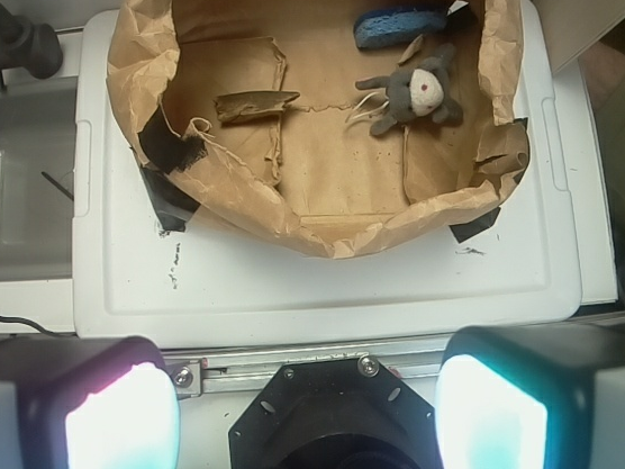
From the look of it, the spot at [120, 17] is 19 cm from the camera.
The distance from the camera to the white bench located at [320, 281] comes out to 29 cm.
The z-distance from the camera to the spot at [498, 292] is 30 cm.
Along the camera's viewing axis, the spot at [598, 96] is 32 cm out.
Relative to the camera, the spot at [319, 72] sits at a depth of 31 cm.
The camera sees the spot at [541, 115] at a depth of 31 cm.
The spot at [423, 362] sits 29 cm from the camera.
